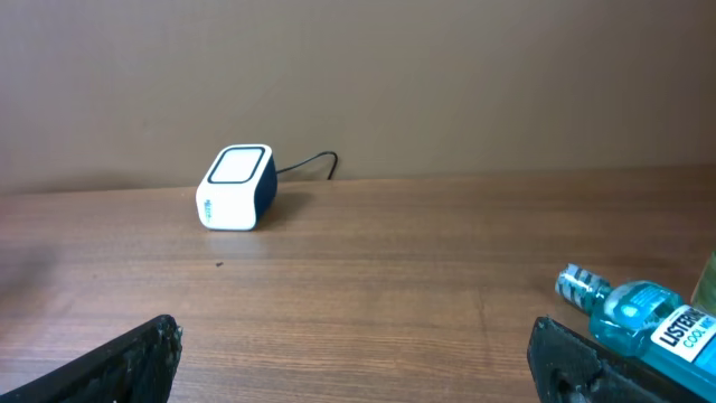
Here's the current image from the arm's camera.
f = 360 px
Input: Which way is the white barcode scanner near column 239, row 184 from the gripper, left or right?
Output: My answer: left.
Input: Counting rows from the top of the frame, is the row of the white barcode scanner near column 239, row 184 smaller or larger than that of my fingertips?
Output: The row number is smaller for the white barcode scanner near column 239, row 184.
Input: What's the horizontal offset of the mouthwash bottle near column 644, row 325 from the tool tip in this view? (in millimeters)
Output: It's 207 millimeters to the right.
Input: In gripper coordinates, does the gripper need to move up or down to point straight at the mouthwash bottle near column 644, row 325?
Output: It's down in the gripper's frame.
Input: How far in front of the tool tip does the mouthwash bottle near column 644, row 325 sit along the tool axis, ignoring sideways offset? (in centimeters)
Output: Looks like 12.7 centimeters.
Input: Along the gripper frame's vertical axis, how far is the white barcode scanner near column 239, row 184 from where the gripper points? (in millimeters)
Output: It's 115 millimeters down in the gripper's frame.
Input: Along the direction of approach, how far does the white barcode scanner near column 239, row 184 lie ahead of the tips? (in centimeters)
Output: Approx. 38.9 centimeters.
